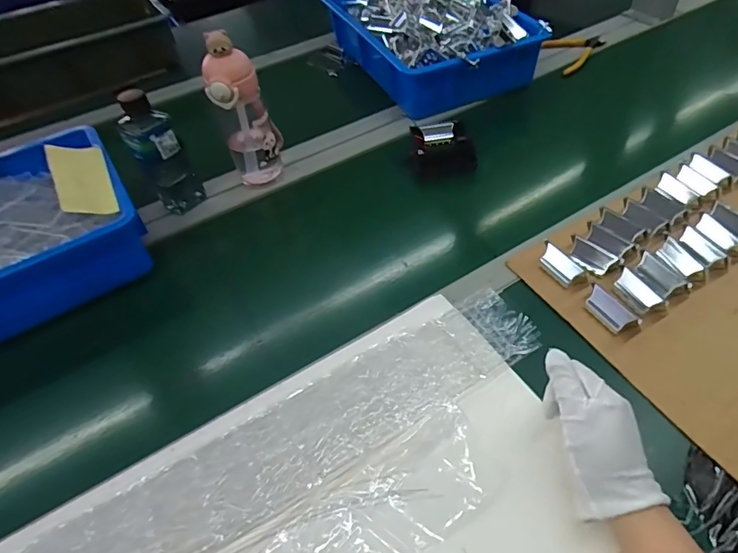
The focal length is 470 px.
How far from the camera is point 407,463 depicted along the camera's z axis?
427 mm

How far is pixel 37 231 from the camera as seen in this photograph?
2.224 ft

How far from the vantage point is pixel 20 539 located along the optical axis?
44.1 cm

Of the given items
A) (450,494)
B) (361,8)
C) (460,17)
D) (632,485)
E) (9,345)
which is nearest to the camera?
(632,485)

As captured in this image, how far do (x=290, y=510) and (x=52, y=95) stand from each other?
1.075 metres

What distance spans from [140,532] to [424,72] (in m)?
0.705

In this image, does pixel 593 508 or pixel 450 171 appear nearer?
pixel 593 508

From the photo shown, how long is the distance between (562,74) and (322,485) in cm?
84.2

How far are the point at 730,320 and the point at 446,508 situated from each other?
14.16 inches

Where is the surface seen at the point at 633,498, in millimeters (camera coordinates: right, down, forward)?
(196, 164, 336)

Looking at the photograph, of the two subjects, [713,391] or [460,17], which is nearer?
[713,391]

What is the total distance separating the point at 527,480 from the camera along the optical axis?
0.411 meters

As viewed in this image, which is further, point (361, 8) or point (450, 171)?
point (361, 8)

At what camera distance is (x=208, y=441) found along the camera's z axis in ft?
1.520

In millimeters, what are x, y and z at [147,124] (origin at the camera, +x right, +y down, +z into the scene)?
(-296, -204, 646)

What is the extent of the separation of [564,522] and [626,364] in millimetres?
171

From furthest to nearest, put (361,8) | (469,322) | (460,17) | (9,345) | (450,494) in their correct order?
(361,8)
(460,17)
(9,345)
(469,322)
(450,494)

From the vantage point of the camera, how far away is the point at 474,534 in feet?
1.278

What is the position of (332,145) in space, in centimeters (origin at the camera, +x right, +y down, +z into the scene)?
(-5.8, -21.4, 76.8)

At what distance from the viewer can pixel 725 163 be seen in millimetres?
619

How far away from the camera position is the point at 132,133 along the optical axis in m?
0.641

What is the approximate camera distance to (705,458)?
400mm

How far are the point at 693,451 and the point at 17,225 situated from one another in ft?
2.913
